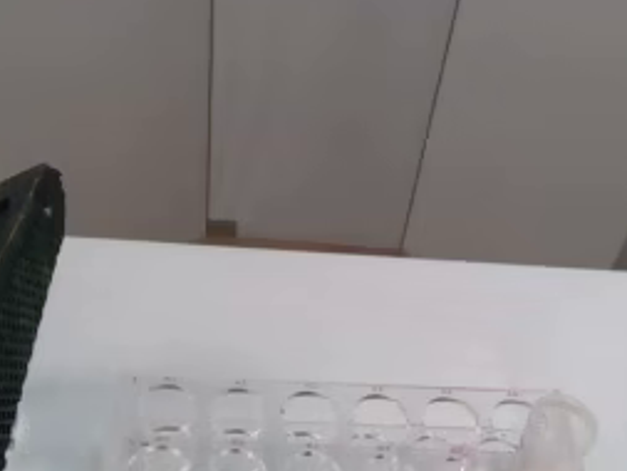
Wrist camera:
Operator: Can you see whether the spot at pixel (432, 206) or the spot at pixel (63, 323) is farther from the camera? Reply in plain English.
Robot: In this photo, of the spot at pixel (432, 206) and the spot at pixel (63, 323), the more distant one is the spot at pixel (432, 206).
Operator: Identify whichever of the spot at pixel (162, 192) and the spot at pixel (486, 40) lies farther from the camera. Reply in plain English.
Robot: Between the spot at pixel (486, 40) and the spot at pixel (162, 192), the one that lies farther from the camera is the spot at pixel (162, 192).
Operator: I'd like the distance from the camera to the spot at pixel (33, 127). Use feet. Reply in plain English.
Robot: From the lens, the spot at pixel (33, 127) is about 4.1 feet away.
